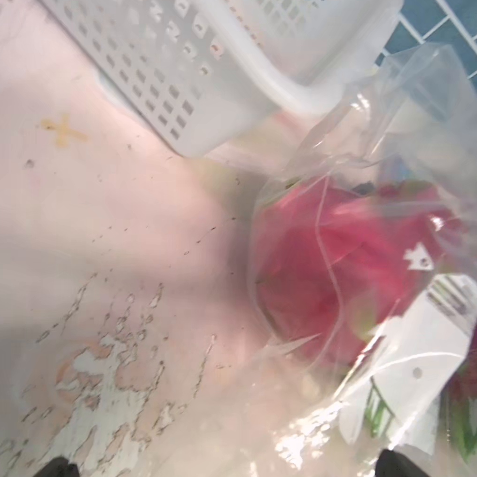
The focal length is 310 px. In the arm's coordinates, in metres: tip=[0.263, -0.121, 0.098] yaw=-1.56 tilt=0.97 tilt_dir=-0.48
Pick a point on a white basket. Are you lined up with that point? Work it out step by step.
White basket: at (187, 77)
Going straight down, the gripper lands at: (129, 435)
Offset right in the image ≈ -0.006 m, after correcting for the viewing angle (in raw pixels, the point is right of the landing spot)
Offset up in the image ≈ 0.167 m
Image right, in the arm's axes = (cos(yaw), sin(yaw)) = (cos(-1.56), sin(-1.56)) = (0.011, -1.000)
Image up, in the arm's axes = (-sin(yaw), cos(yaw)) = (1.000, 0.011)
Move = offset right × image right + offset up × image up = -0.006 × (0.011, -1.000) + 0.167 × (1.000, 0.011) = (0.167, 0.008) m
Goal = tip + move = (0.263, -0.121) + (0.167, 0.008) = (0.430, -0.113) m
Distance to move = √(0.167² + 0.008²) = 0.167 m
Lined up (within 0.02 m)? 0.167 ≥ 0.02, so no
